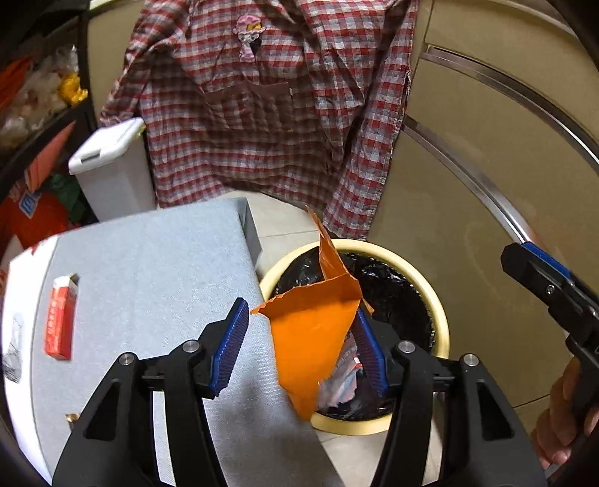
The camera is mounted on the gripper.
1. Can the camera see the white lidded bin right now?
Yep
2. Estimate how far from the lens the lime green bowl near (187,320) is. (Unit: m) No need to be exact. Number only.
Lime green bowl not visible
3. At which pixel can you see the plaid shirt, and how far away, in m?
(270,105), 0.55 meters
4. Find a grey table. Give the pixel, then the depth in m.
(149,270), 0.25 meters
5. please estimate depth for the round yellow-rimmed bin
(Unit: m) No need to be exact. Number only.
0.29
